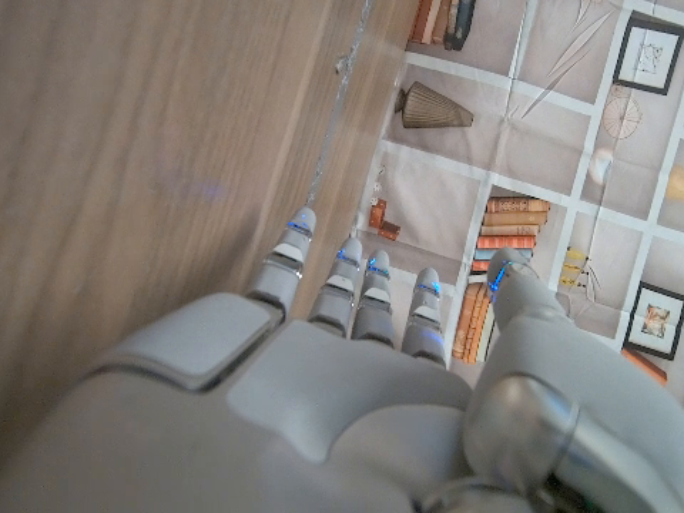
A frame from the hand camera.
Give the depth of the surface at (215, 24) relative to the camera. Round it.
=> Roughly 13 centimetres.
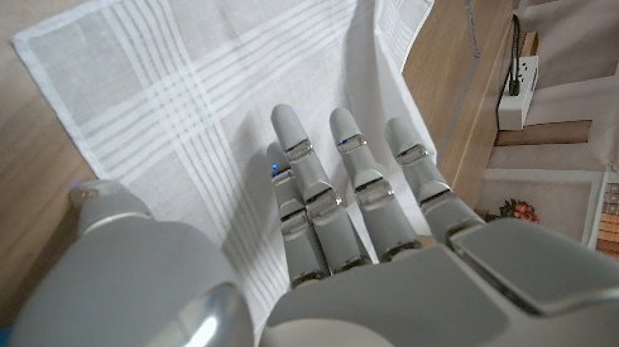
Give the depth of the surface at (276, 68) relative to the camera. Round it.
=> Roughly 17 centimetres.
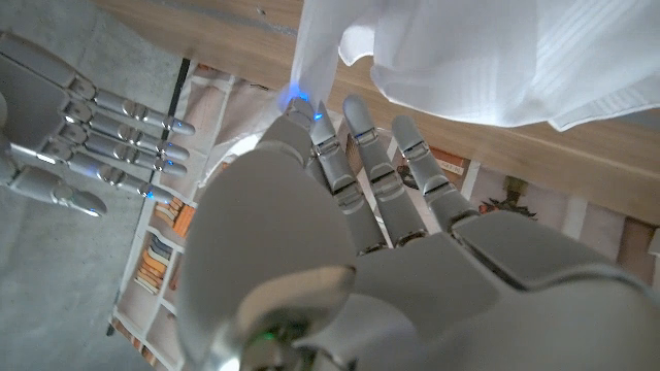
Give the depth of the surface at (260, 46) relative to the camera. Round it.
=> Roughly 43 centimetres.
